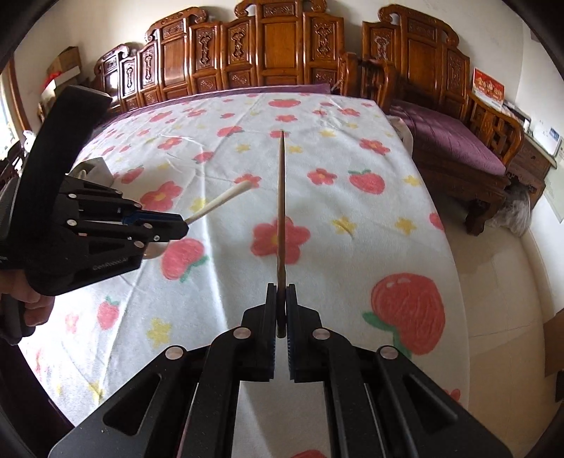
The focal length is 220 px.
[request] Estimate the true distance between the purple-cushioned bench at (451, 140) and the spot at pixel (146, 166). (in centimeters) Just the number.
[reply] 91.6
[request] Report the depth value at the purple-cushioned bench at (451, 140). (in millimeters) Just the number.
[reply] 547
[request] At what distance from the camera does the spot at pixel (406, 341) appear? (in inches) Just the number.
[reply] 5.5
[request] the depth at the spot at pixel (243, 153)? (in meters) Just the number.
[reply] 0.309
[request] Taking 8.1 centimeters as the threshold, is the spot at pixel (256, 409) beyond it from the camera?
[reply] Yes
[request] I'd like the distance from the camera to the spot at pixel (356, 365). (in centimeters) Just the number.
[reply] 6.1
